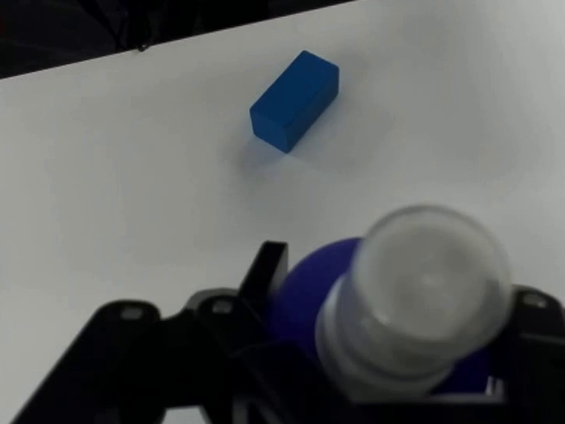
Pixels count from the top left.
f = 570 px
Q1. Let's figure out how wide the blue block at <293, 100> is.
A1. My estimate is 38 mm.

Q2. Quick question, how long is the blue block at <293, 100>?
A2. Maybe 68 mm.

